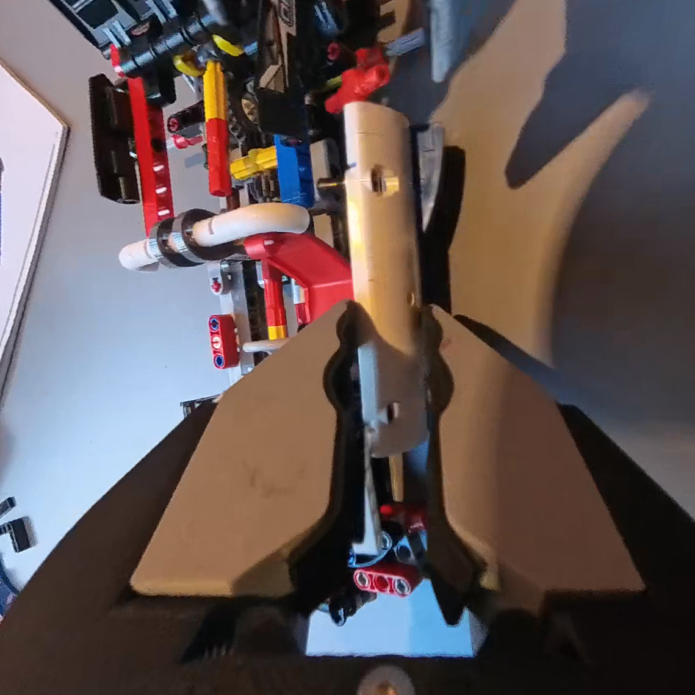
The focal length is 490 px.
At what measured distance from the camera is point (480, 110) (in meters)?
0.161

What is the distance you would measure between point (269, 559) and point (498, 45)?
165 millimetres

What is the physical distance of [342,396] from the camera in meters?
0.112

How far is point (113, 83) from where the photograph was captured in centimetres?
19.0

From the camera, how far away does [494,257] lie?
0.163 metres

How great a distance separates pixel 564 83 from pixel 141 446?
0.883 ft

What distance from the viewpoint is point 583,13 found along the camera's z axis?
0.463ft

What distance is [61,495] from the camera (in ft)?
1.136

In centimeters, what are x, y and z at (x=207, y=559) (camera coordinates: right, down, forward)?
(-1.9, 2.9, 6.9)

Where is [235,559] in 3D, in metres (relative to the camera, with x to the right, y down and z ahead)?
(-0.015, 0.029, 0.068)

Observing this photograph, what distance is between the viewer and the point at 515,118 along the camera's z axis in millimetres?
155

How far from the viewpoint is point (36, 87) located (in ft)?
1.028

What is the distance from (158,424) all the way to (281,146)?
0.600ft

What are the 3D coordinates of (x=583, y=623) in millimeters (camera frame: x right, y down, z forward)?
(29, 34, 57)

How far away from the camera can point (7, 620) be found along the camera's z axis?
0.064 metres
